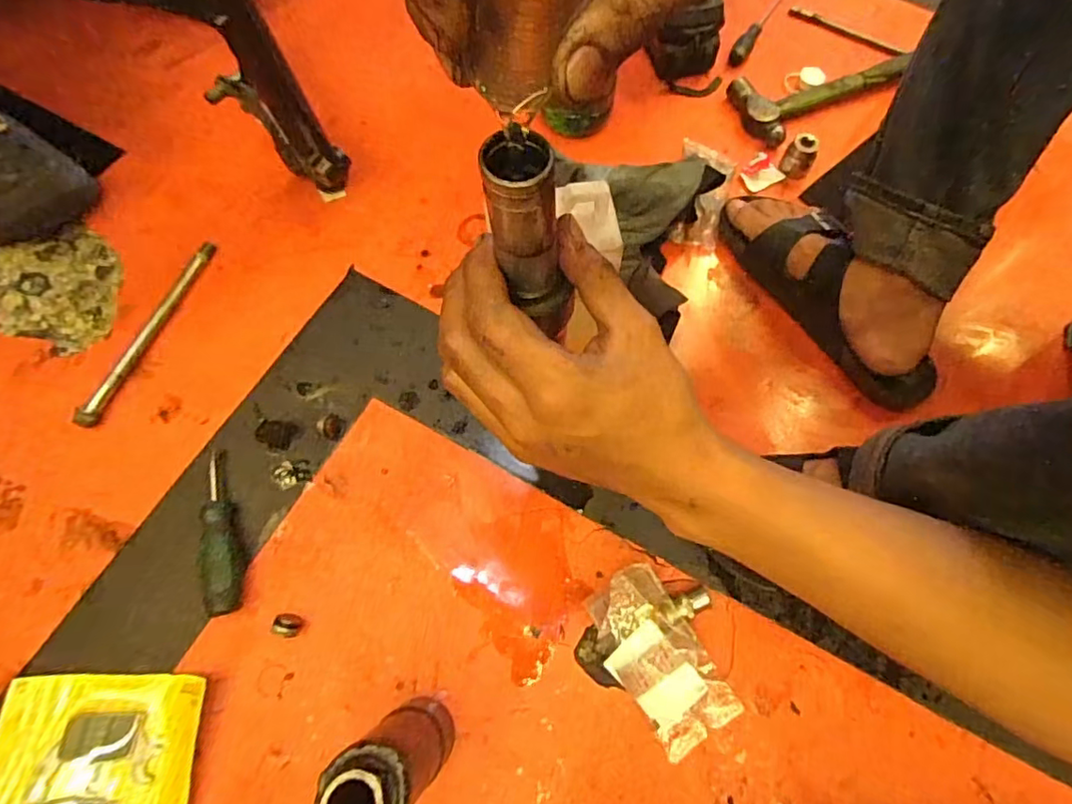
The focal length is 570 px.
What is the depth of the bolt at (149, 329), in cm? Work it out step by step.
Edges: (215, 247), (80, 427)
True size ≈ 21.8 cm
Size in the image = √((215 - 80)² + (427 - 247)²) = 225 px
Depth = focal length · true size / size in the image = 570 · 21.8 / 225 = 55.2 cm
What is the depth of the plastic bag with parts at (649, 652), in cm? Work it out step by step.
Edges: (609, 580), (740, 716)
True size ≈ 15.2 cm
Size in the image = √((740 - 609)² + (716 - 580)²) = 189 px
Depth = focal length · true size / size in the image = 570 · 15.2 / 189 = 45.8 cm
